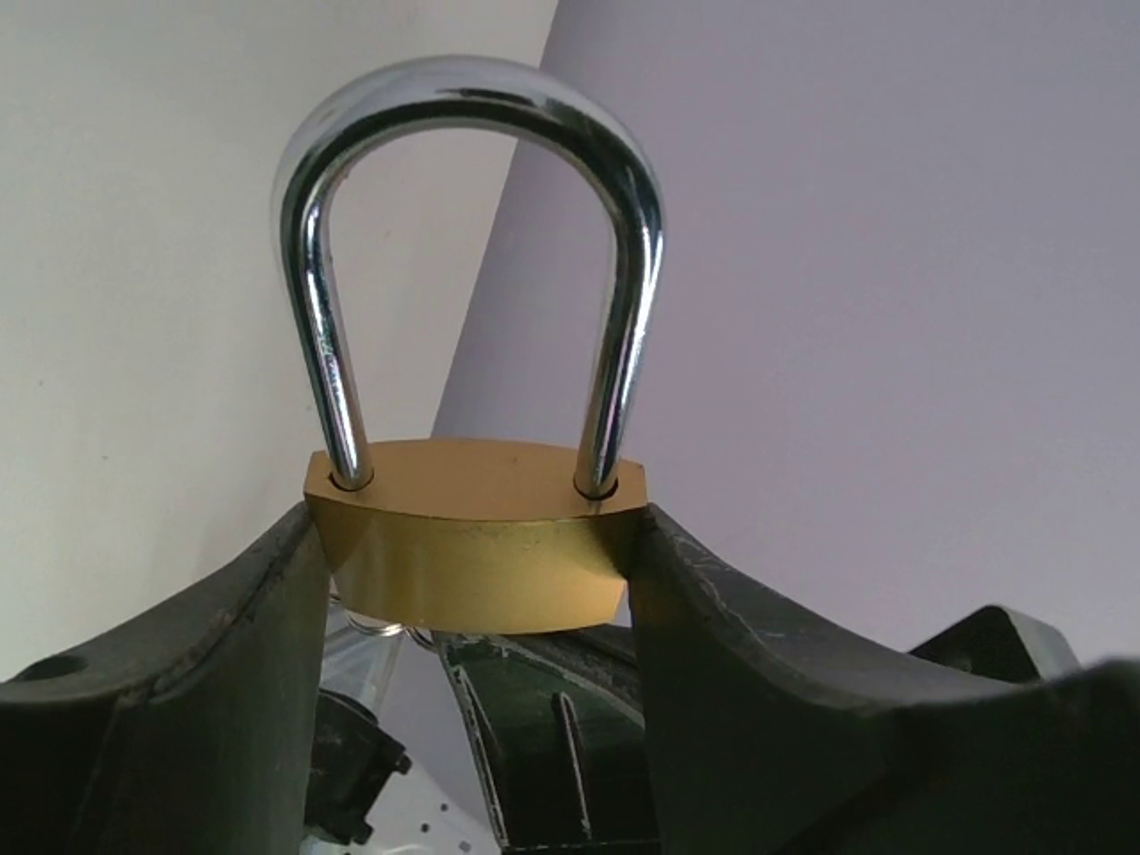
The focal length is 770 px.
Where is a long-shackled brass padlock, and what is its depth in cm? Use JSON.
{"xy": [472, 526], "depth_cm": 11.9}
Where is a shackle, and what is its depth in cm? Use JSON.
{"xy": [431, 93], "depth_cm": 8.4}
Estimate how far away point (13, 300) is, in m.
0.330
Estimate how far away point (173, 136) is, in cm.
37.6
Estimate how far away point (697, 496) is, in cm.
71.9
